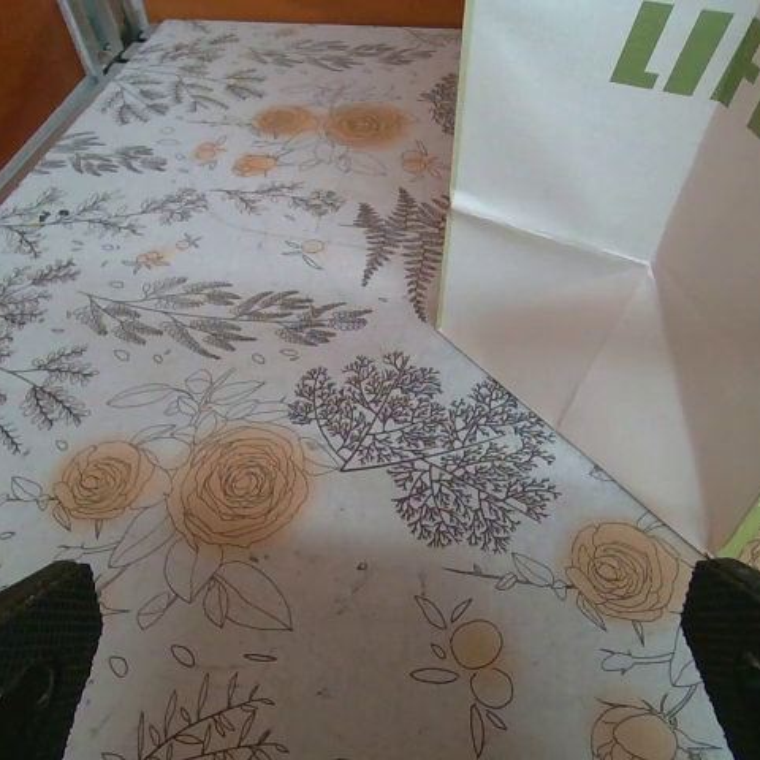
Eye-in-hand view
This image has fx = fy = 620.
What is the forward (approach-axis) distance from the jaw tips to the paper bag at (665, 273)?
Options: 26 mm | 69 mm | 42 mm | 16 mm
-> 69 mm
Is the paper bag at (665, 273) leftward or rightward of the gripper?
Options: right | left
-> right
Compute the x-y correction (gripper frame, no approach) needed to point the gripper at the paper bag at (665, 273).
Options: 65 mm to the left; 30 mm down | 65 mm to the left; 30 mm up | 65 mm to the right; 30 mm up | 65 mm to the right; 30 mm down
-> 65 mm to the right; 30 mm up
